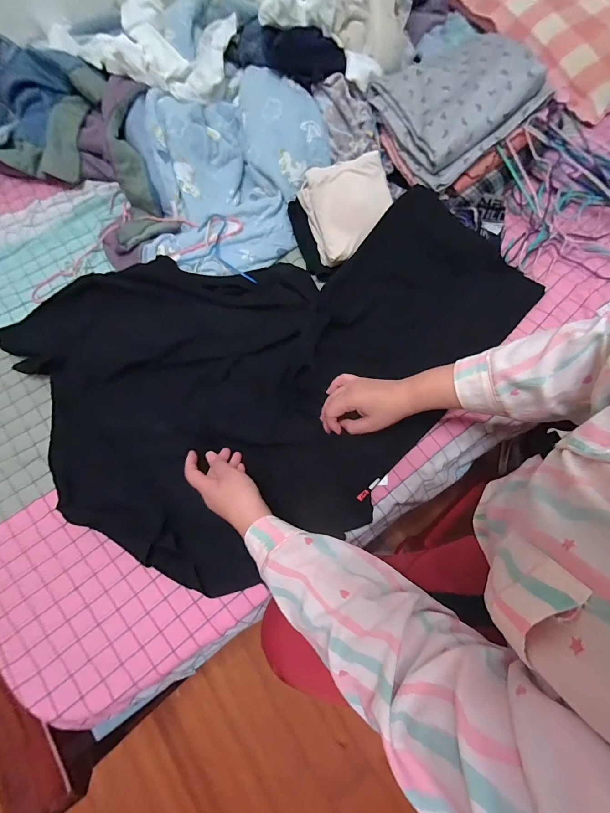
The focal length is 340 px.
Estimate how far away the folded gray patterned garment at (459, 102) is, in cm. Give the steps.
Endpoints: (396, 147), (540, 62)
True size ≈ 31.7 cm
Size in the image = √((540 - 396)² + (147 - 62)²) = 167 px
Distance from the camera = focal length × true size / size in the image = 340 × 31.7 / 167 = 64.5 cm
